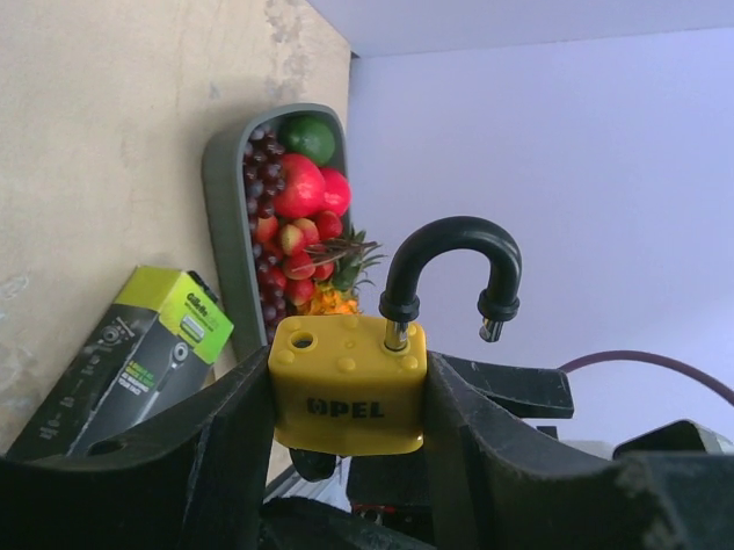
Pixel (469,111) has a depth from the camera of 77.6 centimeters.
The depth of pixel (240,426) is 9.6 centimeters.
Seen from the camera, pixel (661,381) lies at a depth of 69.0 centimeters.
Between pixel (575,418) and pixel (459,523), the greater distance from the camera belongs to pixel (575,418).
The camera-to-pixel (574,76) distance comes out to 71.1 centimeters.
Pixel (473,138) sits 77.5 centimeters from the camera.
